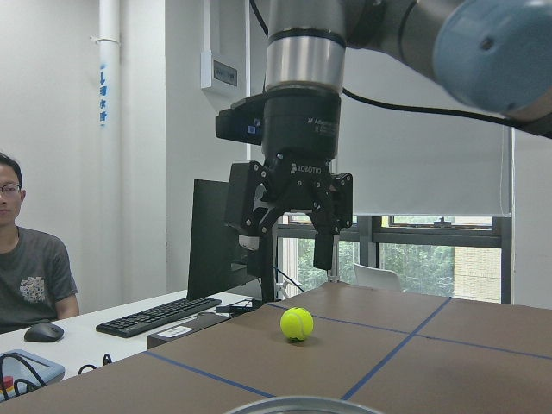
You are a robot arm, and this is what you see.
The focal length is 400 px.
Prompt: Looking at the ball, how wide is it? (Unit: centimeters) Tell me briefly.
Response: Close to 6.8 cm.

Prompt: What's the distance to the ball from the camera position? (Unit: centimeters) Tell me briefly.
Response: 81.8 cm.

